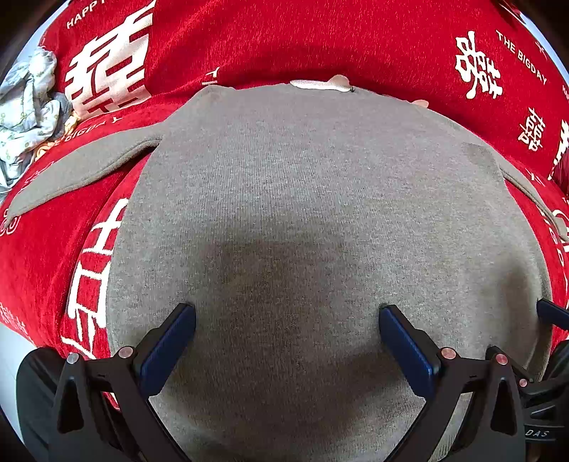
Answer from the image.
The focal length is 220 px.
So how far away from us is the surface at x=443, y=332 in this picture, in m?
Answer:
Approx. 0.097 m.
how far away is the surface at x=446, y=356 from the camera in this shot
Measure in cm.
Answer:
Approx. 6.0 cm.
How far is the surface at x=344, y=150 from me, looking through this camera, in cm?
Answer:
Approx. 17.9 cm.
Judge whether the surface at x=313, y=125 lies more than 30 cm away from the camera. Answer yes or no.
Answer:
No.
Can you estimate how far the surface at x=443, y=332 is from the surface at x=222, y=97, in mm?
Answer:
Approx. 361 mm.
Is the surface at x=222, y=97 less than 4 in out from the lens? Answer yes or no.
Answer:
No.
